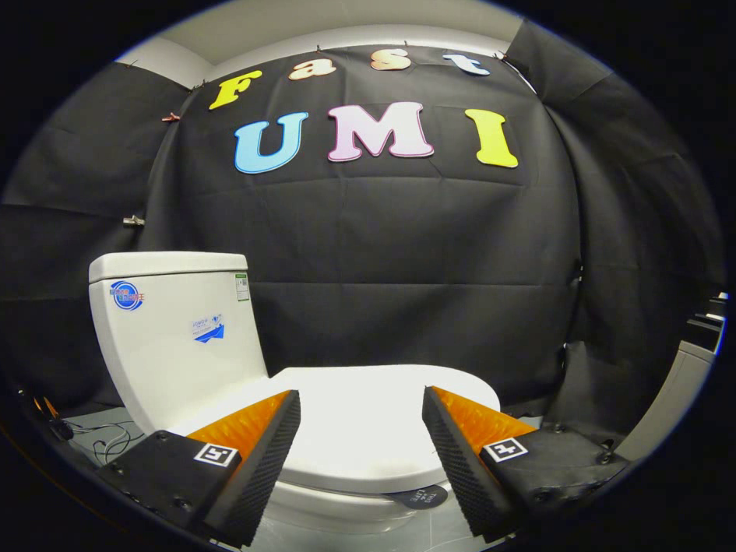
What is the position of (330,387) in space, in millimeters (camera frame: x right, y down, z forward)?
(-62, 213, 386)

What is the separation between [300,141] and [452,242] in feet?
2.197

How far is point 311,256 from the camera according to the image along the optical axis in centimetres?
78.6

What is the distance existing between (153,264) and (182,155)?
0.993 m

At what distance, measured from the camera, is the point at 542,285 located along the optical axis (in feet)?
2.356

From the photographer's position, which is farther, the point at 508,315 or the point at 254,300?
the point at 254,300

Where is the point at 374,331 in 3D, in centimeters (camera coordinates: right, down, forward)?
(2.0, 19.6, 77.4)

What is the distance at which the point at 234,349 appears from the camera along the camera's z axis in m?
0.430

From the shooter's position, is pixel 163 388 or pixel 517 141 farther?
pixel 517 141

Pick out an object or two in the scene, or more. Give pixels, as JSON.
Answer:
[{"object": "grey ceiling", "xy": [323, 11]}, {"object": "floor", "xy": [401, 534]}, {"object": "grey slanted panel", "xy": [662, 406]}]

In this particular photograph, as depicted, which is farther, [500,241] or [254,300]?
[254,300]

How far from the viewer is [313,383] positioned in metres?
0.402

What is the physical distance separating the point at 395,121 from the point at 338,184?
0.353 metres

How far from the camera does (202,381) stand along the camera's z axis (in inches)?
12.91

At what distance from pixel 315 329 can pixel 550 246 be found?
2.826 feet

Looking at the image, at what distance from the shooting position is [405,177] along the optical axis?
753 mm

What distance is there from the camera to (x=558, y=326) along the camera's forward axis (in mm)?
715

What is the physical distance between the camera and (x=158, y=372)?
253 mm
